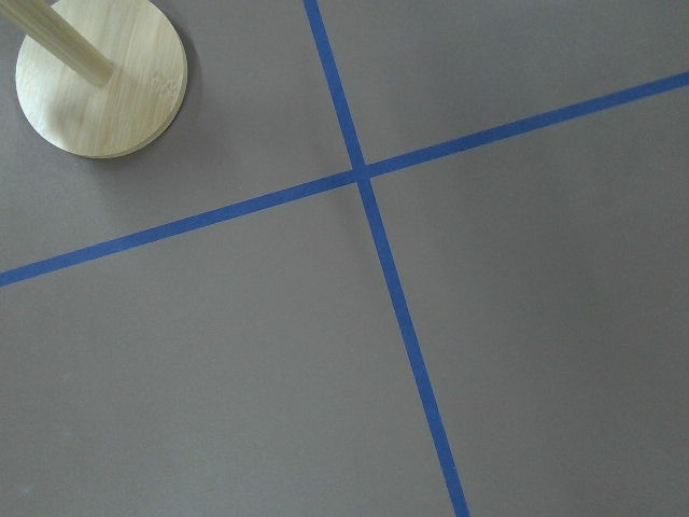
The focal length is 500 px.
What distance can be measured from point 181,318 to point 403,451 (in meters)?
0.190

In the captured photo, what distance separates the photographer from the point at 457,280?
367 millimetres

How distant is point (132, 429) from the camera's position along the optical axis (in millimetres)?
369

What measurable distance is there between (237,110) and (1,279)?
0.718ft

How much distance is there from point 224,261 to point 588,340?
0.272 m

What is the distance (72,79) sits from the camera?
1.204 ft

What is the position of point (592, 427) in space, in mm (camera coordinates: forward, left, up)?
(361, -179, -119)

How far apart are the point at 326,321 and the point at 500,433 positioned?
0.489 feet

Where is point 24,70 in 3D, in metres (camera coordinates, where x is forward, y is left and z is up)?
(0.368, 0.237, 0.141)

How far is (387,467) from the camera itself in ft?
1.191

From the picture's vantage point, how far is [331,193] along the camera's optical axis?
372 millimetres

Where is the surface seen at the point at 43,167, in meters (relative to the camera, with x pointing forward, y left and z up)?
(0.379, 0.228, 0.071)

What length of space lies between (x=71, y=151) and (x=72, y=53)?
7.3cm

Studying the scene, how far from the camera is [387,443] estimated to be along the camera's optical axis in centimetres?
36.4

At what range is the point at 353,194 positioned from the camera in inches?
14.64

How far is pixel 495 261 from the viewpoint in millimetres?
367

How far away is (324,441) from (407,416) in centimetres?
6.3

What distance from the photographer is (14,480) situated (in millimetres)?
370
